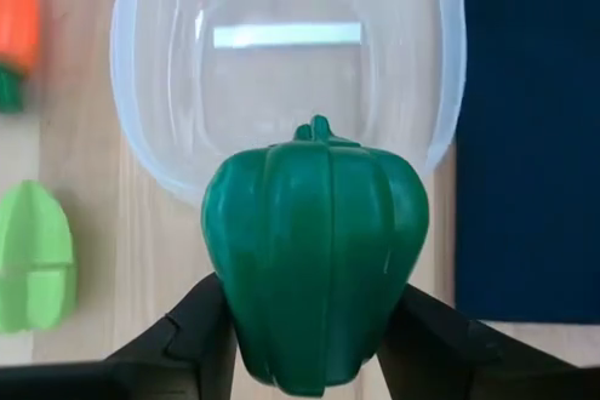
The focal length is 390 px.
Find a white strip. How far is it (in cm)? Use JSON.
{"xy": [298, 34], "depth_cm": 23.3}
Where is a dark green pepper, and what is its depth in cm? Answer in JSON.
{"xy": [316, 205], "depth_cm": 7.6}
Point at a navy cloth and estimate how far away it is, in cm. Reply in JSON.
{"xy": [556, 193], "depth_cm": 22.3}
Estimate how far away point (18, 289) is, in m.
0.20
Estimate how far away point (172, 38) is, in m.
0.22
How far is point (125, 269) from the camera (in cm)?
23.0
